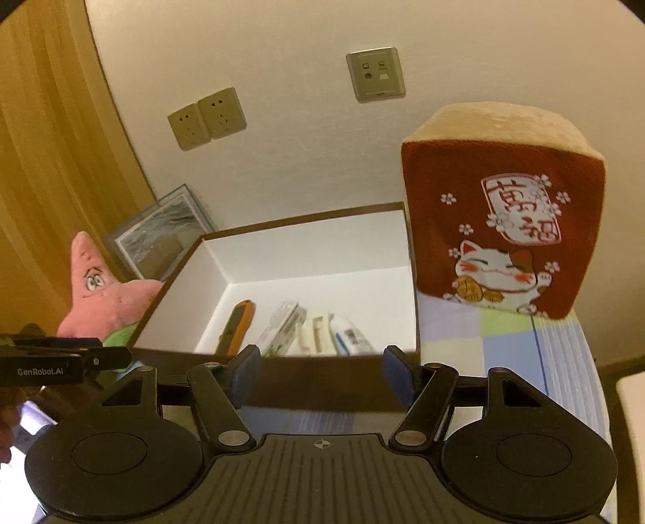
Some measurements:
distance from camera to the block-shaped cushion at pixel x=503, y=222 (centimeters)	28
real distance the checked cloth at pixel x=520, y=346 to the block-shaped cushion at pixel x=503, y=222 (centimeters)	15
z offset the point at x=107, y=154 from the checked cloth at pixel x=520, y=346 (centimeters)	19
